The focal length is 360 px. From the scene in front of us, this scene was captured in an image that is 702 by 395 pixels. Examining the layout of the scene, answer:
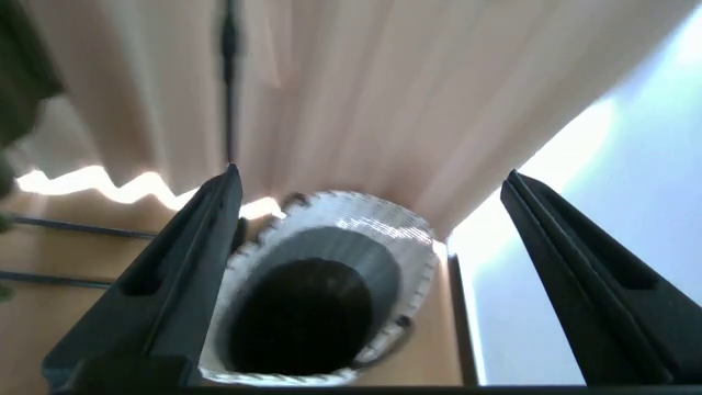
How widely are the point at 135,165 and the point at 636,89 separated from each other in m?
1.243

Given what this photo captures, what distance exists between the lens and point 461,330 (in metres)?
1.122

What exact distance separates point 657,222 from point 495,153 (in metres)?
0.386

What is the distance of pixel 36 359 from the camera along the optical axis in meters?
0.842

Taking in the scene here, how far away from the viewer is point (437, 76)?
0.778m

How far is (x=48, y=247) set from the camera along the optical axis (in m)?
0.962

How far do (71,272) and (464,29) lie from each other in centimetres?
112.7

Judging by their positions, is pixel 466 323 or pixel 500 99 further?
pixel 466 323

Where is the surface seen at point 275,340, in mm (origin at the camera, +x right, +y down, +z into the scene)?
(-203, 388, 986)

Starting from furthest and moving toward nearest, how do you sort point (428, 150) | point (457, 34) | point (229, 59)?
1. point (428, 150)
2. point (457, 34)
3. point (229, 59)

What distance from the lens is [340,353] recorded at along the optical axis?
1.005m

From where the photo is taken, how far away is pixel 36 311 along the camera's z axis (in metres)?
0.888

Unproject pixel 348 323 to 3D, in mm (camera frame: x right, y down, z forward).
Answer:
(-3, 355, 1033)

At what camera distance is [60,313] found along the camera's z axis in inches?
35.41

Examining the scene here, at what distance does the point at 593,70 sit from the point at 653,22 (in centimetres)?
12.2

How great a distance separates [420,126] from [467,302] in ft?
1.905

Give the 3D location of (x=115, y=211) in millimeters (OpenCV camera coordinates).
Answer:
(-694, 34, 1056)

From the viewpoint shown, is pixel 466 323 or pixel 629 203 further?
pixel 466 323

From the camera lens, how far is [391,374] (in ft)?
3.416

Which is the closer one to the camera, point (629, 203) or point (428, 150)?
point (629, 203)

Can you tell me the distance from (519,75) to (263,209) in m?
0.818

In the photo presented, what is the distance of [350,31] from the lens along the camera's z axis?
68.0cm

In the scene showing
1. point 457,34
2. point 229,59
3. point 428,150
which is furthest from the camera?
point 428,150
